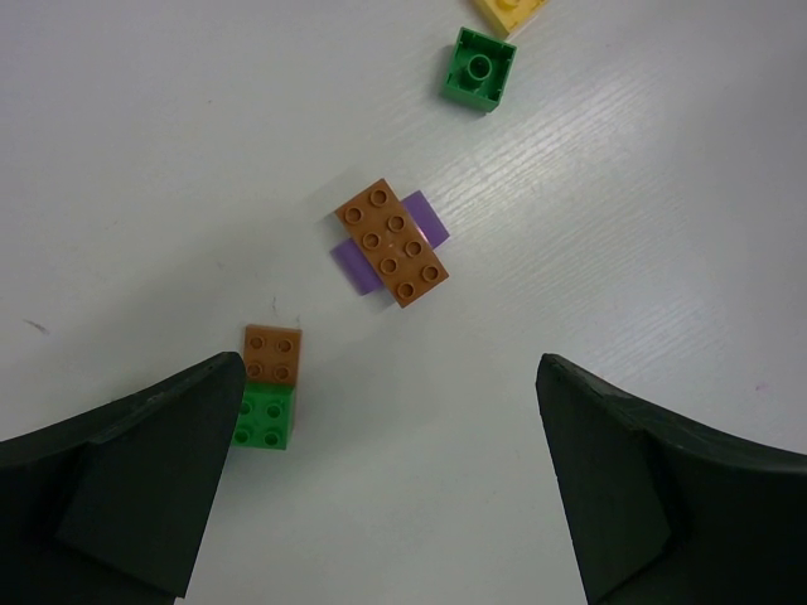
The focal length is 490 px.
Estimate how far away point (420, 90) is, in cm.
27.7
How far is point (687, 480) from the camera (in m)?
0.069
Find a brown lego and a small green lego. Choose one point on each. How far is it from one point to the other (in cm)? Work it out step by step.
Brown lego: pixel (373, 217), depth ≈ 25.9 cm
Small green lego: pixel (474, 82), depth ≈ 26.4 cm
Difference across the image ≈ 9.1 cm
Depth difference = 26.4 − 25.9 = 0.5 cm
Straight-line distance = √(difference across the image² + depth difference²) = √(9.1² + 0.5²) = 9.1 cm
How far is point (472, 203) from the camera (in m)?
0.288
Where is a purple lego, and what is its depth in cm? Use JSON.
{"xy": [348, 257], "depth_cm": 27.8}
